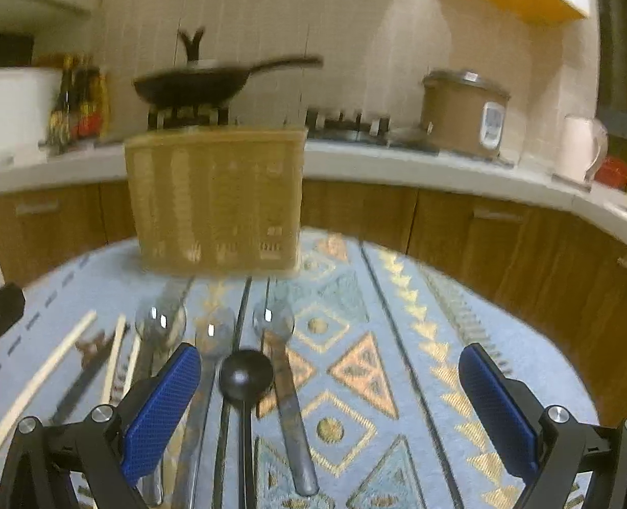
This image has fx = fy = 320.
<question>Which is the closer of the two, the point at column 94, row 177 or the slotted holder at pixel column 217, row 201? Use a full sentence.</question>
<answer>Between the point at column 94, row 177 and the slotted holder at pixel column 217, row 201, the one closer to the camera is the slotted holder at pixel column 217, row 201.</answer>
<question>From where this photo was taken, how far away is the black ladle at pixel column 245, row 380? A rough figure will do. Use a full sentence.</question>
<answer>The black ladle at pixel column 245, row 380 lies at roughly 188 mm from the camera.</answer>
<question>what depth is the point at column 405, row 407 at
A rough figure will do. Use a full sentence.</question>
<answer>The depth of the point at column 405, row 407 is 188 mm.</answer>
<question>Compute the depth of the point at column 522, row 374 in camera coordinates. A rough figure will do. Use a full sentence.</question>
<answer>The distance between the lens and the point at column 522, row 374 is 205 mm.</answer>
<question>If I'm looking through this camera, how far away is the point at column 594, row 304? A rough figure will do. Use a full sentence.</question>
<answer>From the look of it, the point at column 594, row 304 is 518 mm from the camera.</answer>
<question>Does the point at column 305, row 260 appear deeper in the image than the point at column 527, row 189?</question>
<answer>no</answer>
